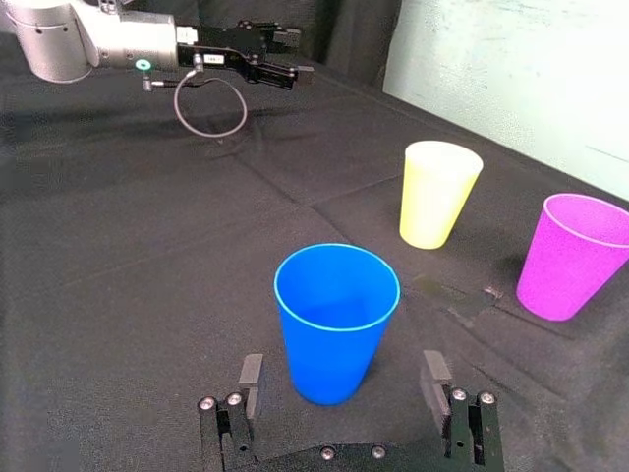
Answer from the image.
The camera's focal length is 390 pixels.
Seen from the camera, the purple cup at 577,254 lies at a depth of 251 millimetres.
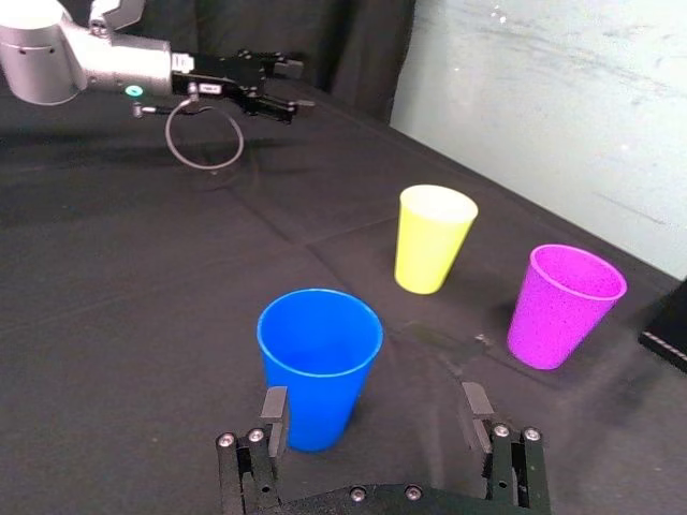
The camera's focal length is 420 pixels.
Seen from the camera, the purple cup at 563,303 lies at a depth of 280 millimetres.
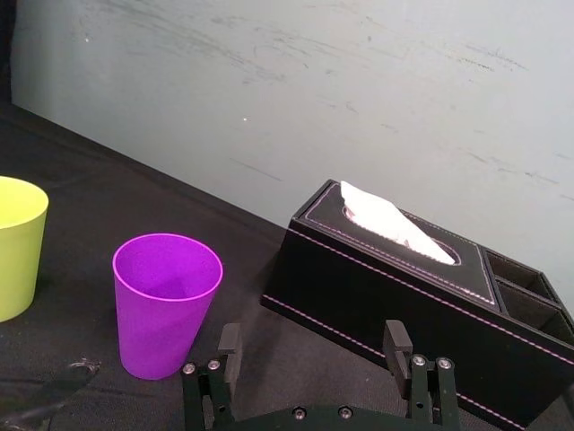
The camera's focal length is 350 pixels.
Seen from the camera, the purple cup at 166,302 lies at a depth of 186 millimetres.
